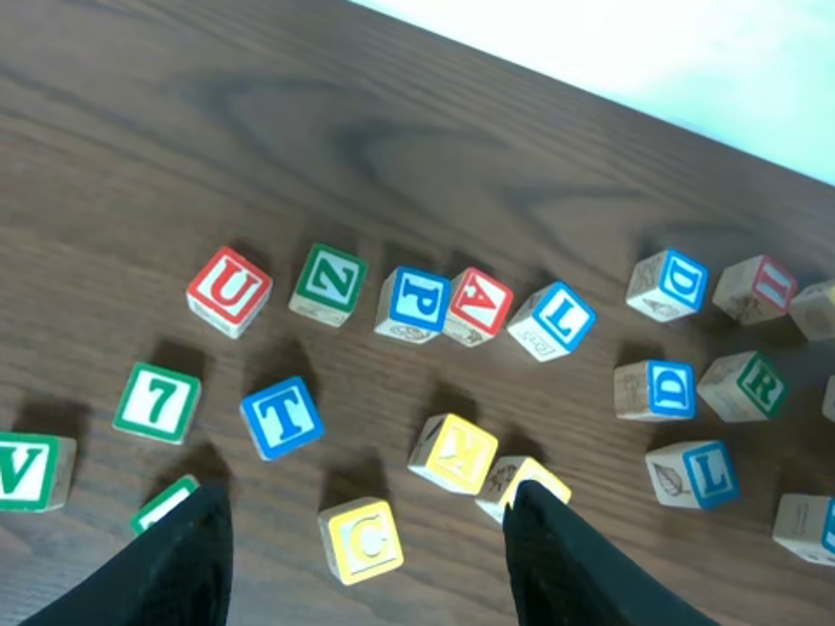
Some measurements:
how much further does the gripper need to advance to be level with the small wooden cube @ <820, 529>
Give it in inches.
6.3 in

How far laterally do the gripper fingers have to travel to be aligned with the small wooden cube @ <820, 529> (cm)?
25.8 cm to the right

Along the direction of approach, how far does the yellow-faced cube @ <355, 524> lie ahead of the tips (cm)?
11.6 cm

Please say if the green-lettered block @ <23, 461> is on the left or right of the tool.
Left

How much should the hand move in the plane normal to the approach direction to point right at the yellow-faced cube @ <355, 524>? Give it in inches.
0.2 in to the left and 4.9 in down

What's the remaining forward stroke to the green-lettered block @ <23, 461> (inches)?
4.3 in

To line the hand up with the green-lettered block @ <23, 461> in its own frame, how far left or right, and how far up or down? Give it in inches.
5.5 in to the left and 3.3 in down

